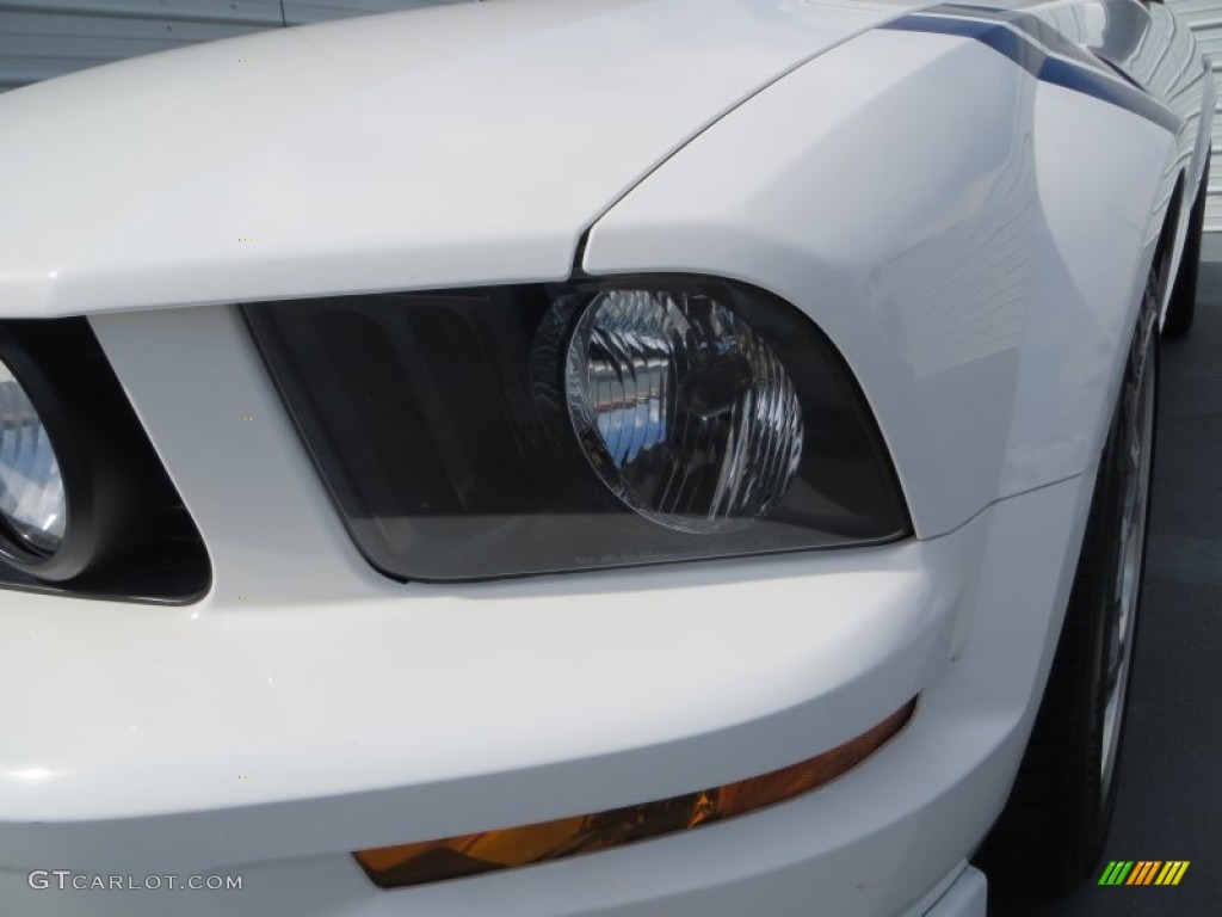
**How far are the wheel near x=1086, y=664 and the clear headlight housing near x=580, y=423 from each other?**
Around 0.476 m.

